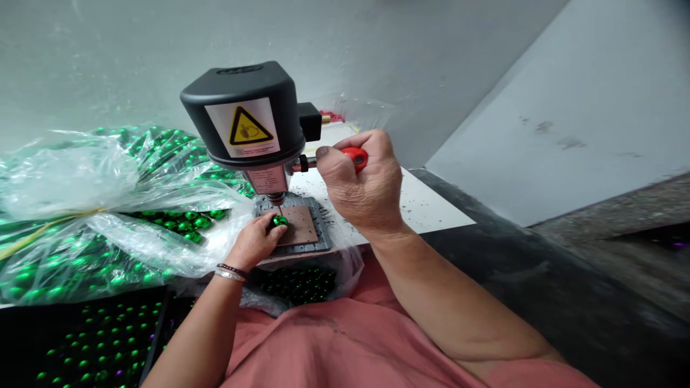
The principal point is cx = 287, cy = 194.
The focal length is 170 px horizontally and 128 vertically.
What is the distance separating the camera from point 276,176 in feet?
0.62

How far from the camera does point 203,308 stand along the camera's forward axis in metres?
0.21

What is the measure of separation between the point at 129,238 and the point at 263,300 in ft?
1.10

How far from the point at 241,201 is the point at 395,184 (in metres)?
0.28

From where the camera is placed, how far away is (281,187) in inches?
8.25

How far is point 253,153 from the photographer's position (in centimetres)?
12.6

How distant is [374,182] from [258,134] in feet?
0.32

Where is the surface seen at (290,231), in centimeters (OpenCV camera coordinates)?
(0.6, 10.1, 34.2)

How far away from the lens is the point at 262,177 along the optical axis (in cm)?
18.6

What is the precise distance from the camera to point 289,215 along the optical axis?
0.37 meters

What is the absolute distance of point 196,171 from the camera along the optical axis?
0.42 m

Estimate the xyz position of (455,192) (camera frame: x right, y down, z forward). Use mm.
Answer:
(1202, -12, 1206)

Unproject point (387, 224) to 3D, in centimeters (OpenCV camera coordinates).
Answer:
(8.3, 3.4, 14.1)

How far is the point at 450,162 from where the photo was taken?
3.984 feet

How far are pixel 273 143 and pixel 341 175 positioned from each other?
5.9 centimetres

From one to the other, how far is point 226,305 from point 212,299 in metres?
0.02

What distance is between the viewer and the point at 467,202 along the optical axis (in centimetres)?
113.4
